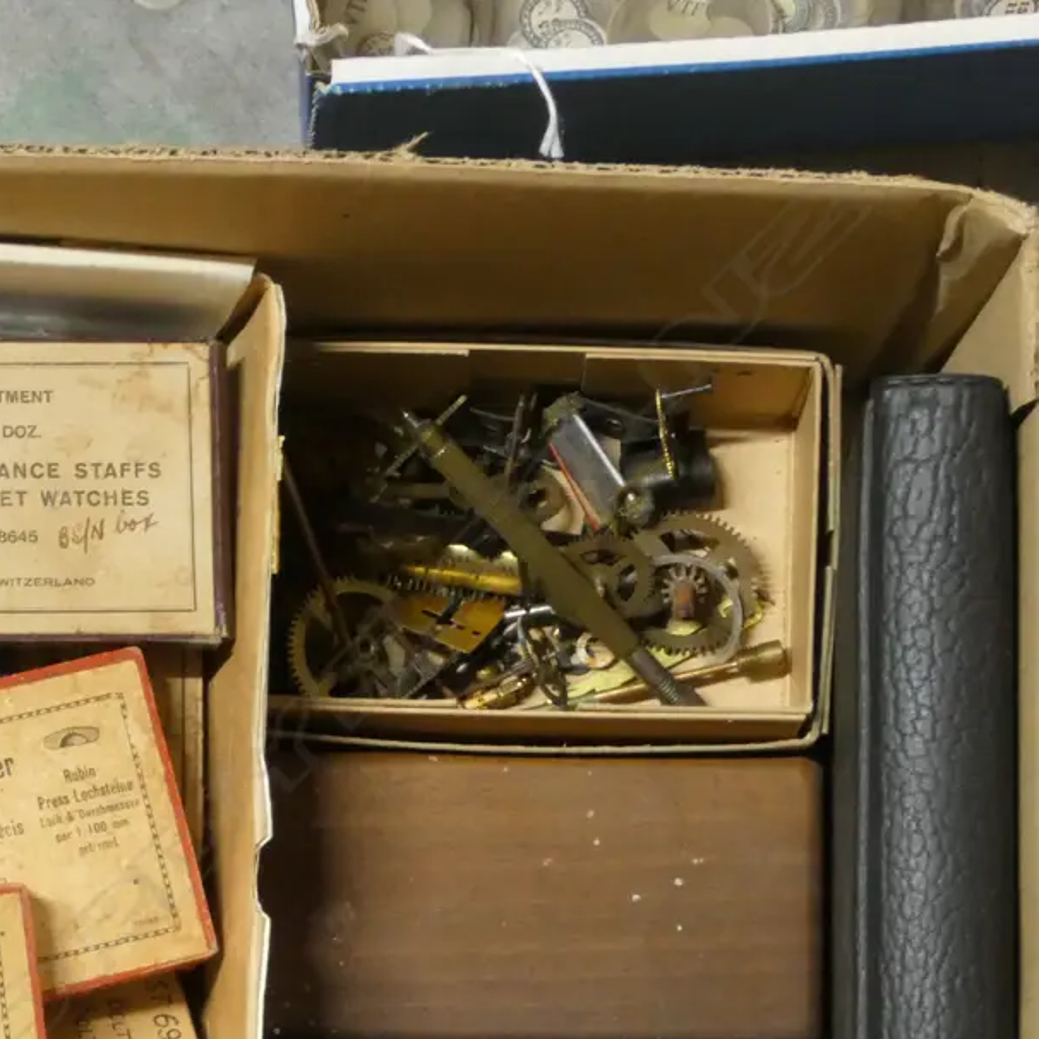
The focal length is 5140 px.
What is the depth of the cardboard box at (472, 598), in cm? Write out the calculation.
Endpoints: (284, 549), (832, 549)
Physical size ~ 13.9 cm
Size in pixels = 832 - 284 = 548 px
Depth = focal length * physical size / size in pixels = 5140 * 13.9 / 548 = 130.4 cm
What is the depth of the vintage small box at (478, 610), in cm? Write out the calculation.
Endpoints: (285, 543), (832, 543)
Physical size ~ 13.9 cm
Size in pixels = 832 - 285 = 547 px
Depth = focal length * physical size / size in pixels = 5140 * 13.9 / 547 = 130.6 cm
